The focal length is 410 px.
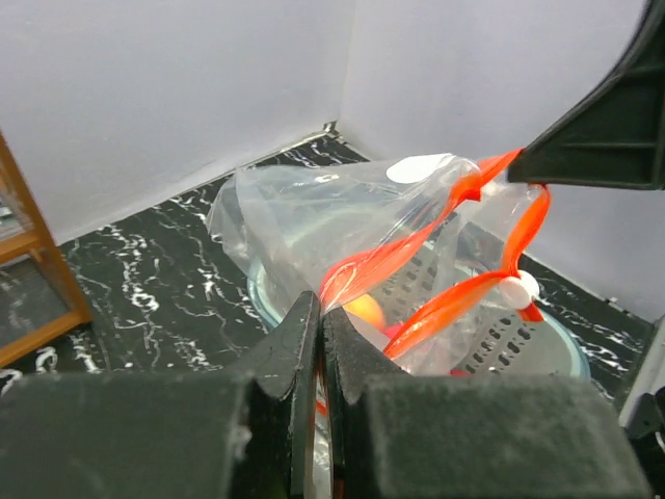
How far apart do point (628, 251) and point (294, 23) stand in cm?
68.7

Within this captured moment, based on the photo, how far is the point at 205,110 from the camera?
2.321 feet

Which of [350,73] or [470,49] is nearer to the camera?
[470,49]

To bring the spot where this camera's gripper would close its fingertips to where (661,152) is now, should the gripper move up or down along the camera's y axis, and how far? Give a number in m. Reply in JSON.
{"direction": "up", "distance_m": 0.071}

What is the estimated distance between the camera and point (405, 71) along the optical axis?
78.7 cm

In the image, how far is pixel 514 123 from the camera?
2.218 ft

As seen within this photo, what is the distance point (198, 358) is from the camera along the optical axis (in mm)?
504

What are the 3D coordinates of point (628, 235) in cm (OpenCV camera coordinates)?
(47.3, -2.6, 62.7)

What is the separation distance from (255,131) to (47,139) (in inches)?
14.48

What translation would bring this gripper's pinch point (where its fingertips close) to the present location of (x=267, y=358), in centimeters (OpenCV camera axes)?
(-1.1, 0.4, -6.0)

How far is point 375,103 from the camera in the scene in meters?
0.875

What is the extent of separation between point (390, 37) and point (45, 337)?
2.478ft

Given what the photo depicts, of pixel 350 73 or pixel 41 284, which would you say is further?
pixel 350 73

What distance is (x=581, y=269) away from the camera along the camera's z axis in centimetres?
68.7

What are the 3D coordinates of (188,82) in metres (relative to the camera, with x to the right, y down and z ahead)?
(-0.222, -0.276, 0.658)

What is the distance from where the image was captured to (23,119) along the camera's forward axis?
520 mm

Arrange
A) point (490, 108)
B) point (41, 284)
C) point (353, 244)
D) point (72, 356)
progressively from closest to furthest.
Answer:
point (353, 244)
point (72, 356)
point (41, 284)
point (490, 108)

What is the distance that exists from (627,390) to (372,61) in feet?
2.360

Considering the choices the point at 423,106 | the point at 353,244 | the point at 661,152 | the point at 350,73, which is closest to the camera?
the point at 353,244

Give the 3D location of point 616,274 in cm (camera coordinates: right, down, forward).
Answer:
(47.9, 3.7, 66.2)

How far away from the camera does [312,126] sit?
93.2 cm

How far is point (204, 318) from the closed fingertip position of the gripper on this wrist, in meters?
0.435

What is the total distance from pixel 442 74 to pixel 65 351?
733 mm

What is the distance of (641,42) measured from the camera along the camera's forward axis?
203 mm

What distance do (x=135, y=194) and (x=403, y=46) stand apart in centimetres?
56.2

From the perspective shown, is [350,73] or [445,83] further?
[350,73]

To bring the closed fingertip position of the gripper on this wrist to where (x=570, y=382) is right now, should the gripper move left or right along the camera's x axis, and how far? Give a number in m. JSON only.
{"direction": "right", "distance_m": 0.023}
